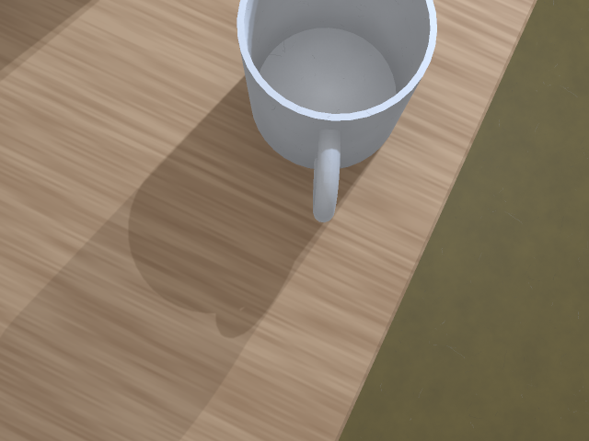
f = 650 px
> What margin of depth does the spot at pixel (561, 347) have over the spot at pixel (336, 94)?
888 mm
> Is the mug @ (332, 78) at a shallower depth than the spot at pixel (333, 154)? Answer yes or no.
no
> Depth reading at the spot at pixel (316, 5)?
342 mm
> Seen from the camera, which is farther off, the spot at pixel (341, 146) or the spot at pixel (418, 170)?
the spot at pixel (418, 170)
